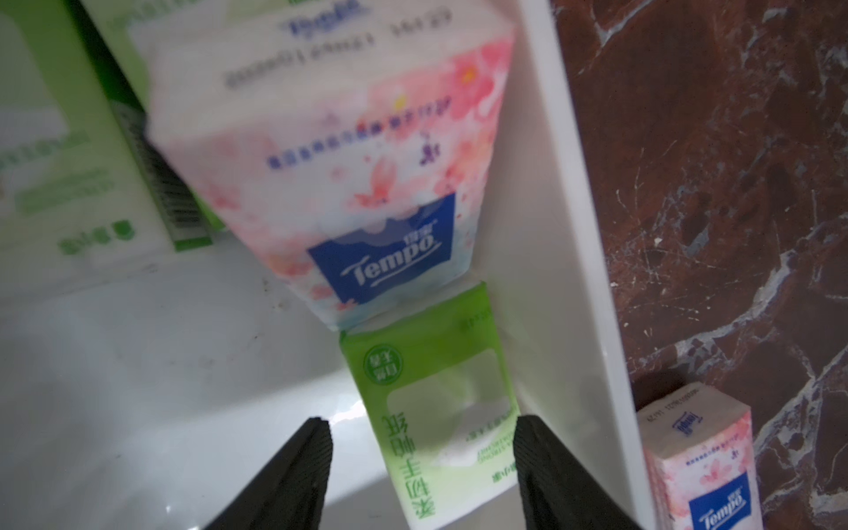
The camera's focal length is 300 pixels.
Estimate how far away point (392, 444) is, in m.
0.097
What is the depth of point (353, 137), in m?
0.044
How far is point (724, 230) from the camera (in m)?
0.153
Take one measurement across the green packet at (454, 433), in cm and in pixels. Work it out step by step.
Real span ≈ 7.1 cm
Edge pixels: (413, 316), (480, 504)
Span in pixels = √((480 − 413)² + (504 − 316)²) = 200 px
